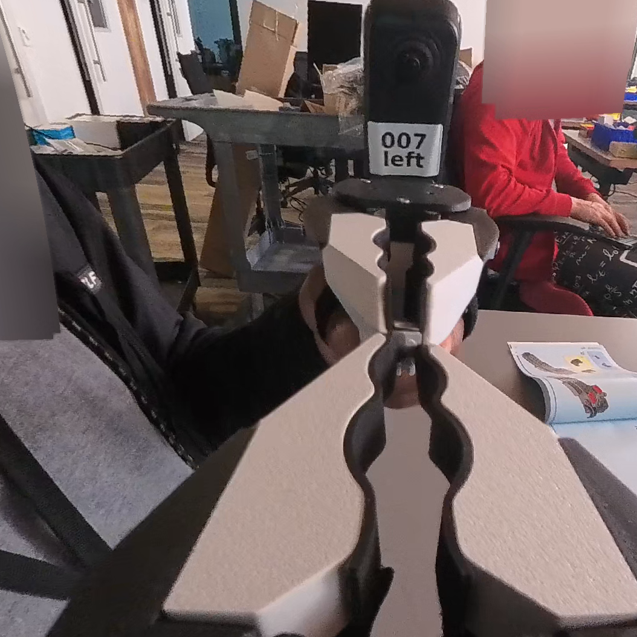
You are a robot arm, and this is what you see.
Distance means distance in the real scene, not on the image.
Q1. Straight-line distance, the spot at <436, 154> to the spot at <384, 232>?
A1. 0.3 ft

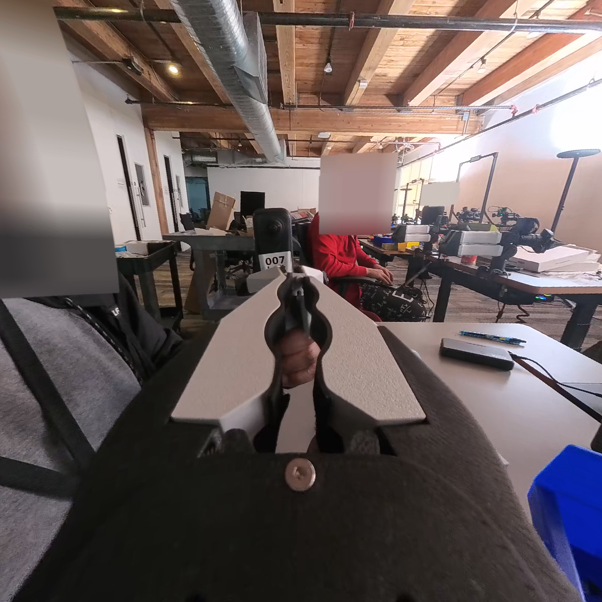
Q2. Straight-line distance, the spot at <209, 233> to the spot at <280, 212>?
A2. 6.3 ft

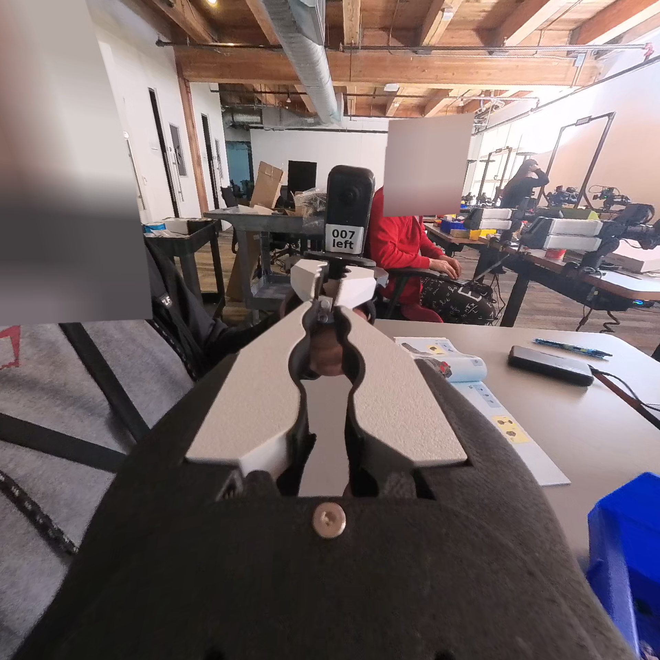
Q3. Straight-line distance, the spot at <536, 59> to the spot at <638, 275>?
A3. 18.7 ft

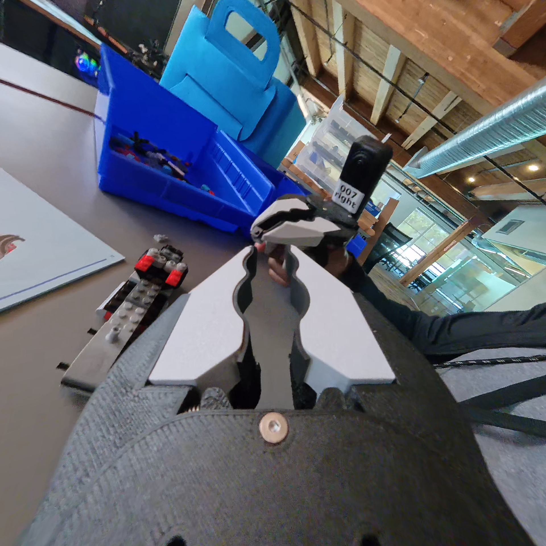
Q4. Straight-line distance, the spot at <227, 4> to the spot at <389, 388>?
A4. 2.4 ft

